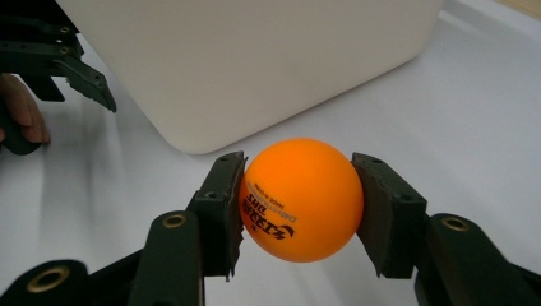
the orange ball near x=301, y=200 width estimate: 33 mm
the orange ball near x=301, y=200 depth from viewpoint: 62 mm
